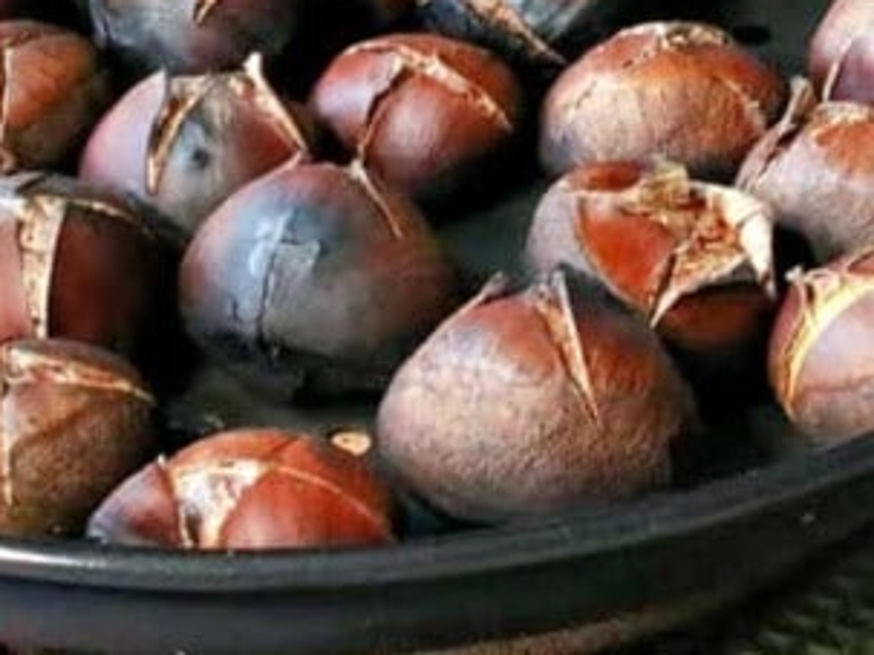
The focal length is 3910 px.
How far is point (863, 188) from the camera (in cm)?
46.3
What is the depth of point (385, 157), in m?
0.49
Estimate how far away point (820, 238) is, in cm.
46.5
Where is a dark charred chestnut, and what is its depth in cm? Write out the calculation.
Pixel: (535, 405)
Edges: (379, 434), (682, 382)
Size in pixels = sqrt((682 - 379)**2 + (434 - 382)**2) = 307 px
True size ~ 3.4 cm
Distance from the camera = focal length * true size / size in pixels = 3910 * 3.4 / 307 = 43.3 cm
